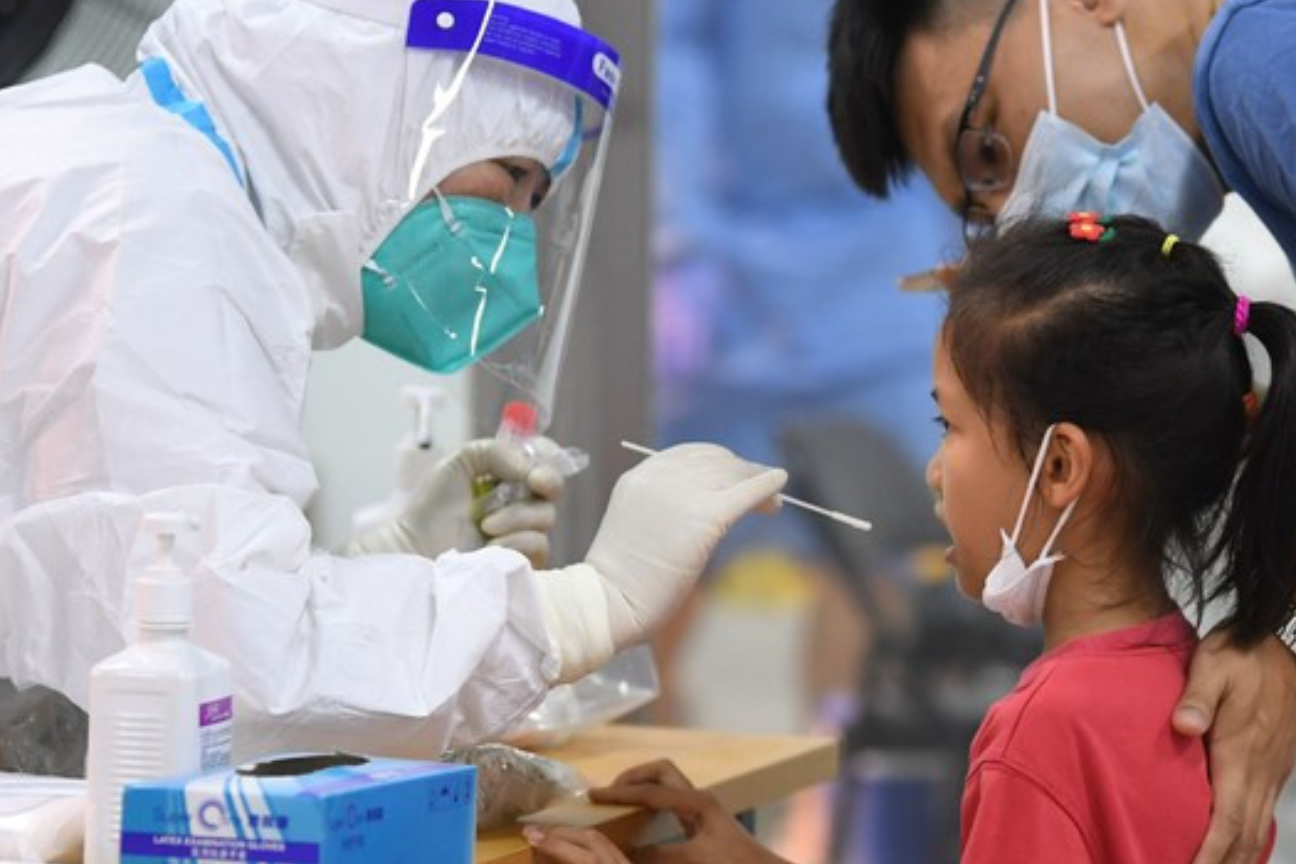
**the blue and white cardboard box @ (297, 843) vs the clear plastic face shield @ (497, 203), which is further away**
the clear plastic face shield

